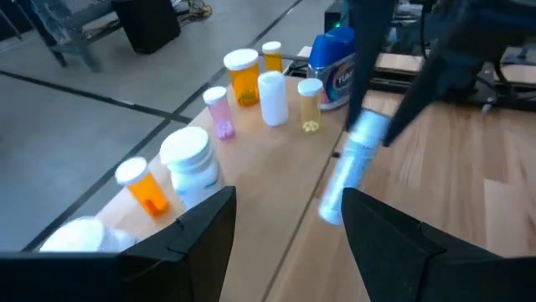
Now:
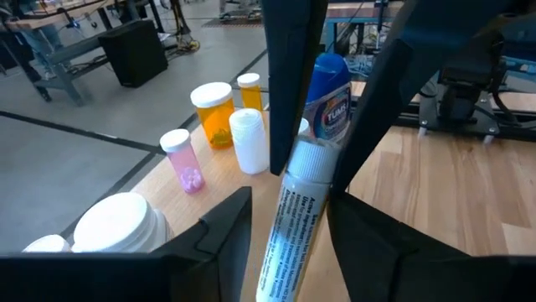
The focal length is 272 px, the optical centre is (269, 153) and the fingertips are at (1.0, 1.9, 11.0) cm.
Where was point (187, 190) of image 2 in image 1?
[221, 137]
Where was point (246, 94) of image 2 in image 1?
[269, 59]
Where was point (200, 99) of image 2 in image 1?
[232, 63]
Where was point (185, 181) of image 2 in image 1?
[220, 130]
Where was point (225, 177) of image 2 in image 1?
[251, 128]
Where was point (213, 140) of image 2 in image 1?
[240, 99]
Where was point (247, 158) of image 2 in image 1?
[271, 113]
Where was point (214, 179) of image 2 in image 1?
[242, 130]
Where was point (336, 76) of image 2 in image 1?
[346, 45]
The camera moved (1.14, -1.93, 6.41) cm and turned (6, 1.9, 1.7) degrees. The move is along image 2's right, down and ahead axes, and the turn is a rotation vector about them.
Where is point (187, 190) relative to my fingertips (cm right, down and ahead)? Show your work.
Match in image 1: (221, 137)
Lens distortion: small
Without the rotation = (221, 137) rotated by (-6, -1.9, -1.7) degrees = (212, 167)
Shift in x = 212 - 187 = 25 px
Pixels from centre = 212 - 269 = -57 px
Depth = (focal length * move right - pixels from centre * move ahead) / shift = (272 * 1.14 - (-57) * 6.41) / 25 = (310.08 - (-365.37)) / 25 = 675.45 / 25 = 27.0 cm
Right of the camera = (x - centre x) * depth / focal length = (187 - 269) * 27.0 / 272 = -8.1 cm
Down from the camera = (y - centre y) * depth / focal length = (190 - 153) * 27.0 / 272 = 3.7 cm
Offset = (right, down, depth) - fingertips = (-8.1, 3.7, 27.0) - (1.0, 1.9, 11.0) = (-9.1, 1.8, 16.0) cm
If I closed now, would that point be between the fingertips? no
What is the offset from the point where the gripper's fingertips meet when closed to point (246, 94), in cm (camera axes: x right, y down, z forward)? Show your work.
Match in image 1: (269, 59)
Lens distortion: small
Without the rotation = (269, 59) rotated by (-6, -1.9, -1.7) degrees = (258, 90)
Shift in x = 258 - 246 = 12 px
Pixels from centre = 258 - 269 = -11 px
Depth = (focal length * move right - pixels from centre * move ahead) / shift = (272 * 1.14 - (-11) * 6.41) / 12 = (310.08 - (-70.51)) / 12 = 380.59 / 12 = 31.7 cm
Right of the camera = (x - centre x) * depth / focal length = (246 - 269) * 31.7 / 272 = -2.7 cm
Down from the camera = (y - centre y) * depth / focal length = (94 - 153) * 31.7 / 272 = -6.9 cm
Offset = (right, down, depth) - fingertips = (-2.7, -6.9, 31.7) - (1.0, 1.9, 11.0) = (-3.7, -8.8, 20.7) cm
If I closed now, would that point be between the fingertips? no
